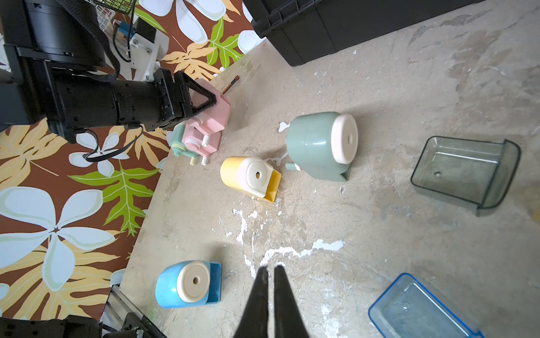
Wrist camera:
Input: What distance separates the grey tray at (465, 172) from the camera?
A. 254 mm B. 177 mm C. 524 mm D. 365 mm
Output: B. 177 mm
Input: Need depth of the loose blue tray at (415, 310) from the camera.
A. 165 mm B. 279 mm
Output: A. 165 mm
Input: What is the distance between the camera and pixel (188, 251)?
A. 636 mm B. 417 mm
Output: B. 417 mm
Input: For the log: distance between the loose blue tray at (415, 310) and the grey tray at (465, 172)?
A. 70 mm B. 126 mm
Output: B. 126 mm
